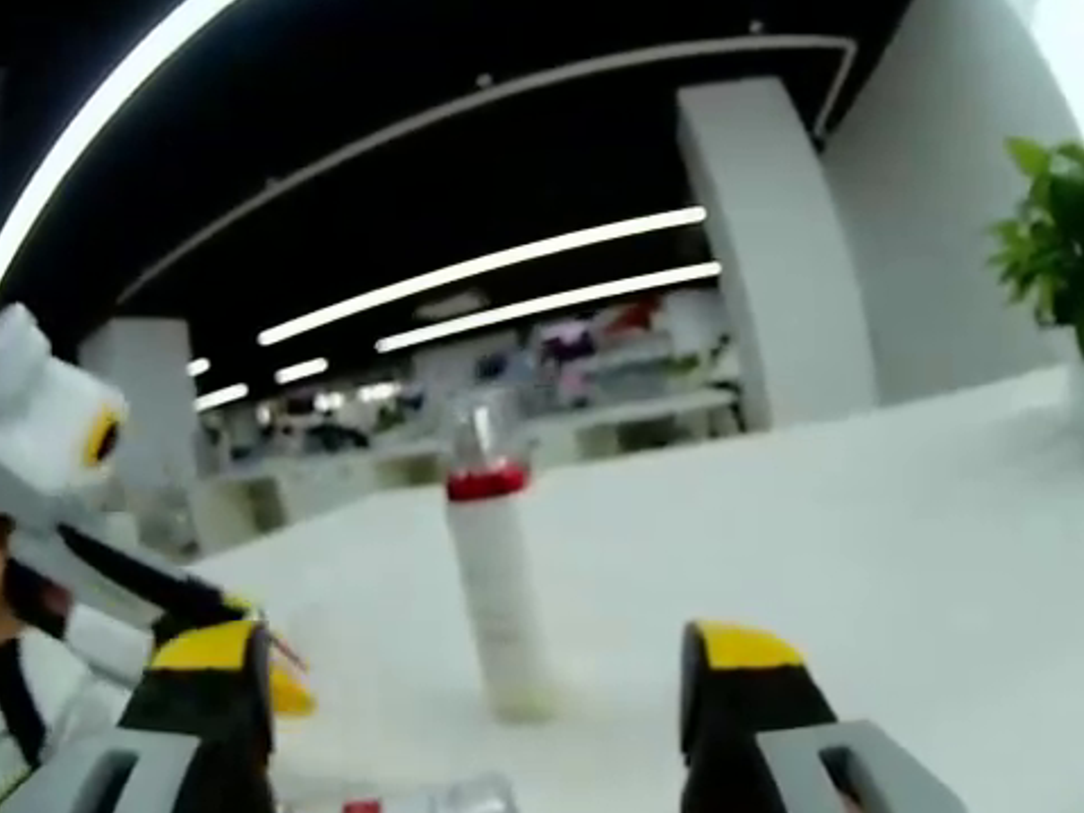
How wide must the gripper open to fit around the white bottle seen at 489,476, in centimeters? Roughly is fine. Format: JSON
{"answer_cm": 3}
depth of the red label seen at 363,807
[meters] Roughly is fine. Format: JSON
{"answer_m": 0.12}
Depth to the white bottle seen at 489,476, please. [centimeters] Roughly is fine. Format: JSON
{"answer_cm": 21}
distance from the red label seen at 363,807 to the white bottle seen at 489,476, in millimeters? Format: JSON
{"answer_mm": 147}
